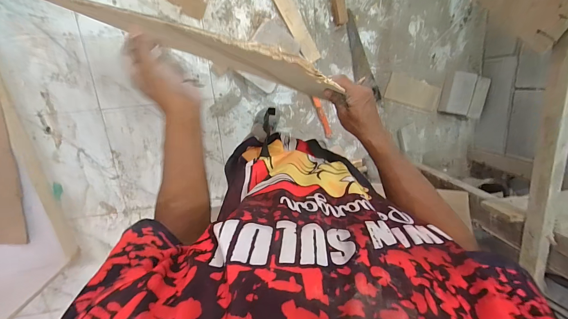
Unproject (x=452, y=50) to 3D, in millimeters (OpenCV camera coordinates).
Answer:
(811, -523, 1336)

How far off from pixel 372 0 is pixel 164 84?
119.0 centimetres

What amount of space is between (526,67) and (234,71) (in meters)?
1.205

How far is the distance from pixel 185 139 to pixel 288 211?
0.664 ft

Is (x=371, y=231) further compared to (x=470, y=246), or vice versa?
(x=470, y=246)

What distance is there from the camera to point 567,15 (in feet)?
1.930

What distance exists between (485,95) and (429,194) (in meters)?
1.189

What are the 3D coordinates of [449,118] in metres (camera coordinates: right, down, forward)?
(0.838, -0.207, 1.406)

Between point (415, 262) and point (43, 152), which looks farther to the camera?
point (43, 152)

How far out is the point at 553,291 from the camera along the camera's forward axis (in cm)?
117.2

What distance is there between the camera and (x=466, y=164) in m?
1.509

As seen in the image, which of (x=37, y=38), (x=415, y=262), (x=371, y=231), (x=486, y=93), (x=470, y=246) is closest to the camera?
(x=415, y=262)

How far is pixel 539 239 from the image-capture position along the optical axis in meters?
0.747

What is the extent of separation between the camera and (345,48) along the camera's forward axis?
1271 millimetres

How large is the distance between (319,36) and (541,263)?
1111 mm

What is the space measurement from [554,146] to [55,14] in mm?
1679

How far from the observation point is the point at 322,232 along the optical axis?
0.247 metres

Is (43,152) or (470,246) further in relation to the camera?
(43,152)

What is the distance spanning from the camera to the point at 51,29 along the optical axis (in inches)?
43.14

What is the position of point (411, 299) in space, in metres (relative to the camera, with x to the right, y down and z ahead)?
(0.094, 0.103, 0.205)

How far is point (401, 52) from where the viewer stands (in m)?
1.306

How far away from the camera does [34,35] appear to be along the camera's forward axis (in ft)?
3.577

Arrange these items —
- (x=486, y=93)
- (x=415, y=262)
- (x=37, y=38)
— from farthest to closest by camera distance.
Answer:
(x=486, y=93) → (x=37, y=38) → (x=415, y=262)
